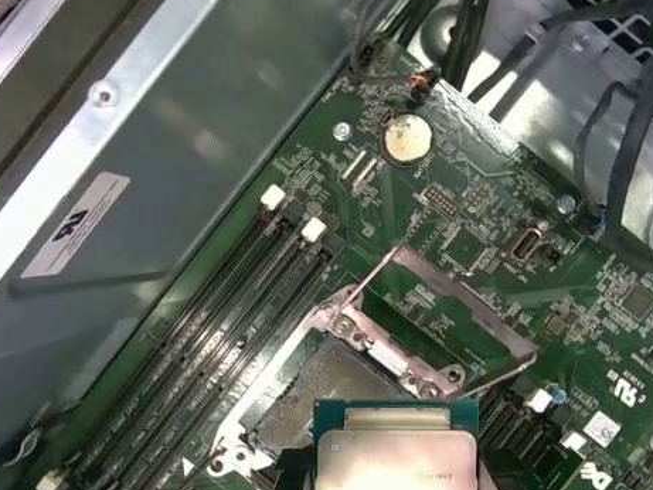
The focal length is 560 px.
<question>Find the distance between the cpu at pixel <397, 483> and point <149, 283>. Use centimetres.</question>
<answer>Roughly 13 centimetres.</answer>
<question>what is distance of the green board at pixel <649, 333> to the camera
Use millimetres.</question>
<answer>About 237 millimetres from the camera.</answer>
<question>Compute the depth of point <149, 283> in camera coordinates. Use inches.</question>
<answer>9 inches, roughly.</answer>
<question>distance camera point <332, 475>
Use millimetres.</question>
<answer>About 142 millimetres from the camera.</answer>
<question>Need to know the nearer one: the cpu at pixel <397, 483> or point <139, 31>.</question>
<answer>The closer one is point <139, 31>.</answer>
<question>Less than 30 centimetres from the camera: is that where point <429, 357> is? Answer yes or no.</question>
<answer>yes</answer>
